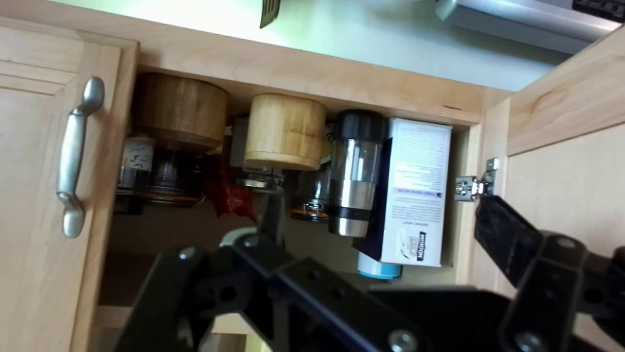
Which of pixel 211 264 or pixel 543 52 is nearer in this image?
pixel 211 264

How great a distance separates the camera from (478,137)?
0.395 meters

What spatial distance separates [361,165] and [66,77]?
285 mm

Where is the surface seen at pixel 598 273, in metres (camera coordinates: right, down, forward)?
(0.088, 0.030, 0.111)

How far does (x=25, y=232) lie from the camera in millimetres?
284

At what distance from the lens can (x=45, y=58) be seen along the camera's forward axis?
11.24 inches

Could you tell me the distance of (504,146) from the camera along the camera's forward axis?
1.195ft

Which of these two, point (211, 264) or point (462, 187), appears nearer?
point (211, 264)

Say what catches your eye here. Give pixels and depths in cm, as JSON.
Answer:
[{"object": "tumbler", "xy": [358, 174], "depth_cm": 40.4}]

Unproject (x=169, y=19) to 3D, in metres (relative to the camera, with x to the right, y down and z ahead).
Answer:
(-0.254, -0.275, 0.626)

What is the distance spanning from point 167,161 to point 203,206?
0.402ft

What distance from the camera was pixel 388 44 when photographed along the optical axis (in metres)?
0.710

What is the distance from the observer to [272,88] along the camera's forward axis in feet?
1.149

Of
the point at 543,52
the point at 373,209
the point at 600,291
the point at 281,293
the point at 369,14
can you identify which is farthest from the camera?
the point at 543,52

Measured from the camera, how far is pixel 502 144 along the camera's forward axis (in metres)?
0.368

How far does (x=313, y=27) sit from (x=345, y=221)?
435 mm

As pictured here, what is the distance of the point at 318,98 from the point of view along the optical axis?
1.190 ft

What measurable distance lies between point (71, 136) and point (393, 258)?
0.321m
